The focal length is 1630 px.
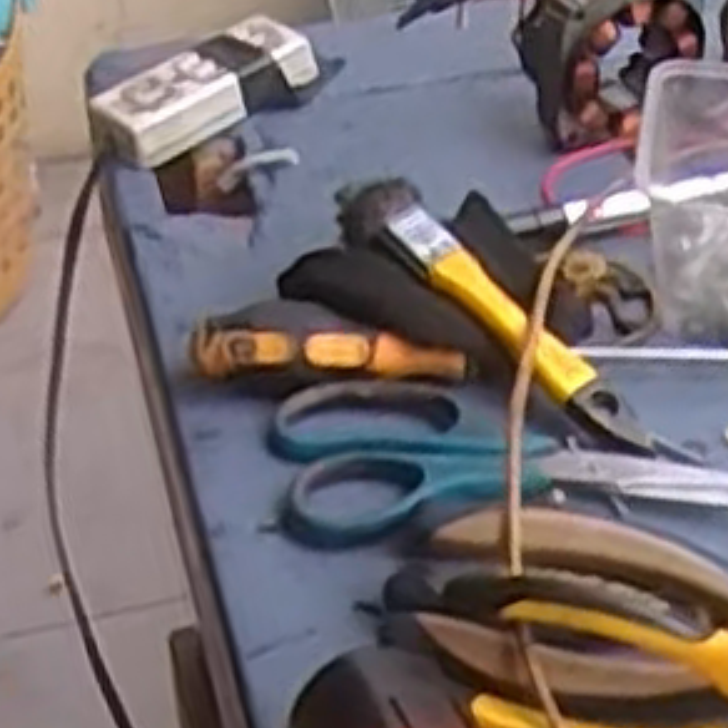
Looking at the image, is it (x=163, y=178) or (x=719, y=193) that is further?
(x=163, y=178)

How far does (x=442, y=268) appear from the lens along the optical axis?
636mm

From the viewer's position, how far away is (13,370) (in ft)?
5.66

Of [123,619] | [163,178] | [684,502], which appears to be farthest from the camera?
[123,619]

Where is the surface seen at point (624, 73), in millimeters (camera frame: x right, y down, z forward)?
(126, -141, 776)

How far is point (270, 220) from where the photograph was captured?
2.481 feet

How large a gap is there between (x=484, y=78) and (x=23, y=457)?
884mm

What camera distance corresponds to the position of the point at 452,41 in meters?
0.84

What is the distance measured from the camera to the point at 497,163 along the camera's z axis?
0.80 meters

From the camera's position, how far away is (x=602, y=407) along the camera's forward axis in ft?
1.97

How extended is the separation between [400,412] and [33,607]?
976 mm

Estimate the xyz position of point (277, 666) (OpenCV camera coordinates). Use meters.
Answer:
(-0.027, 0.097, 0.536)

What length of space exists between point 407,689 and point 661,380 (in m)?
0.22

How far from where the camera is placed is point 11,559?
61.60 inches

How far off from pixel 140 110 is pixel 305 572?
322 millimetres

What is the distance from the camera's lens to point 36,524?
1.55 m

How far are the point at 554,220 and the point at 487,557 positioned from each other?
0.22 m

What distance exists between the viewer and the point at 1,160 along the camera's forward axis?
1.70 metres

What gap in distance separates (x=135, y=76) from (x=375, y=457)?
0.982 feet

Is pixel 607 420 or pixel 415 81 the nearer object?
pixel 607 420

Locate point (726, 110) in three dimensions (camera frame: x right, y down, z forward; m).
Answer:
(0.177, -0.124, 0.779)

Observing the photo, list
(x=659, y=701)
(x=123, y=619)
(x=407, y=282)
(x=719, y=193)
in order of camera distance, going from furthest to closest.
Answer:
(x=123, y=619)
(x=719, y=193)
(x=407, y=282)
(x=659, y=701)

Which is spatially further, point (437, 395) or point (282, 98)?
point (282, 98)
